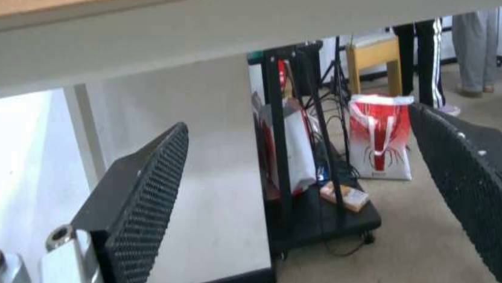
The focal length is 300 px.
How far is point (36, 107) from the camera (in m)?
0.818
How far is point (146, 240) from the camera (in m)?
0.087
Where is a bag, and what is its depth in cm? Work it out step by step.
Pixel: (379, 124)
Opposite edges: (349, 136), (407, 137)
Apparent size = sqrt((407 - 349)**2 + (137 - 136)**2) = 58 px
True size ~ 25.9 cm
Distance = focal length * true size / apparent size = 300 * 25.9 / 58 = 134.0 cm
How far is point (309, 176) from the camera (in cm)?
118.6
